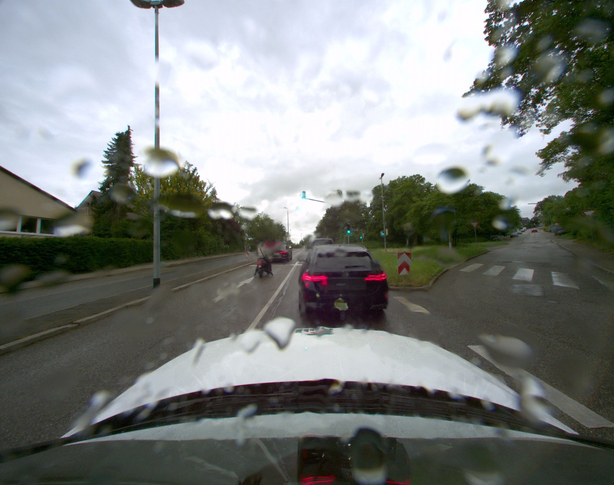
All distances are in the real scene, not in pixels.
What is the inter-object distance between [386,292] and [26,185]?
28.7 metres

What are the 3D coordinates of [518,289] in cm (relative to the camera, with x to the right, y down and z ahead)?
(592, 136, 658)

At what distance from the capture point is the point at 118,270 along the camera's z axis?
52.3 feet

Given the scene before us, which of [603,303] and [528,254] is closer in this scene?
[603,303]

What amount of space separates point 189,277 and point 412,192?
132 ft

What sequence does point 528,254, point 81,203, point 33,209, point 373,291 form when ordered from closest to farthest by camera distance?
point 373,291, point 528,254, point 33,209, point 81,203

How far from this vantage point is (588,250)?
16083 mm

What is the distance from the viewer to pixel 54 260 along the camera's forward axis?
12.8 metres

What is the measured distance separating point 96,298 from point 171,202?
2137 cm

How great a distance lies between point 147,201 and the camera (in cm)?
2342

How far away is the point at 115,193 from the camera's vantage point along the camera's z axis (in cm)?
2520

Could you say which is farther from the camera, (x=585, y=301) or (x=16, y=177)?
(x=16, y=177)

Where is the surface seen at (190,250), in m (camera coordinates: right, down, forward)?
(-14.76, 1.13, 27.98)

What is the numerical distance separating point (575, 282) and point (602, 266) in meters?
4.94

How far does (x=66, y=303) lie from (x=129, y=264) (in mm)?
13622

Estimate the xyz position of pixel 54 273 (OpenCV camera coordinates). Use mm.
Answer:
(-14441, 1789, 12915)

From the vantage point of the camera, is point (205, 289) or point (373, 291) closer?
point (373, 291)

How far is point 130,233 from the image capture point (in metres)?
23.4

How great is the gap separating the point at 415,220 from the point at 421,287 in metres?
13.2

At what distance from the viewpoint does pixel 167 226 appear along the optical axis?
76.8 ft

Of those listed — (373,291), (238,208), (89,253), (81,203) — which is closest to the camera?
(373,291)

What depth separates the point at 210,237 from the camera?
36253mm

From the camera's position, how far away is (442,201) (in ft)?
56.7
